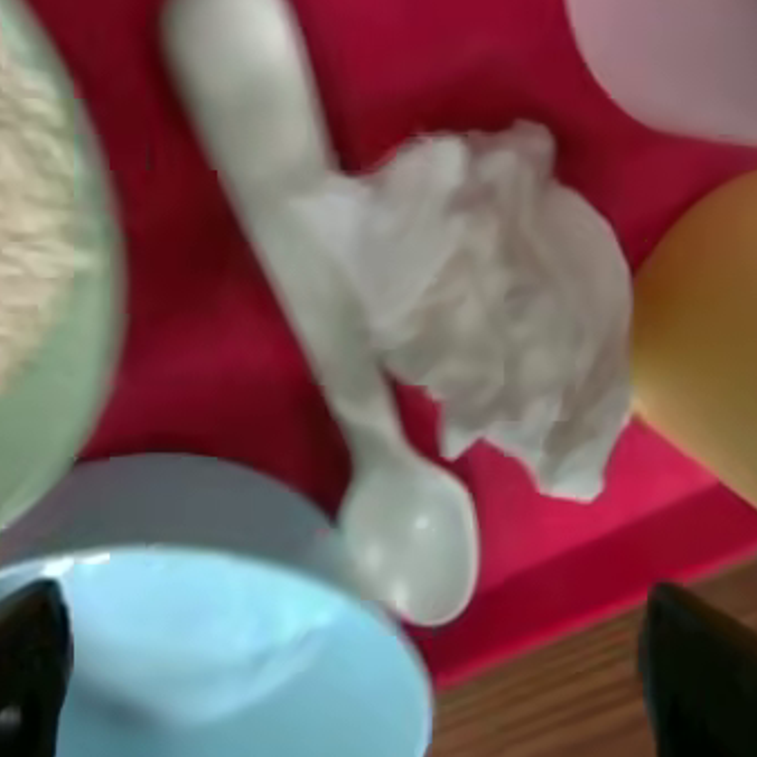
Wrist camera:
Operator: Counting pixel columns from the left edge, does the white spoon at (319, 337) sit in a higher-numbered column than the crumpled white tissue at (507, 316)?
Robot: no
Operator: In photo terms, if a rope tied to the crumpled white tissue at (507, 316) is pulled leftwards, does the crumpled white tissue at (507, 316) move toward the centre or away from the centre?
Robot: toward the centre
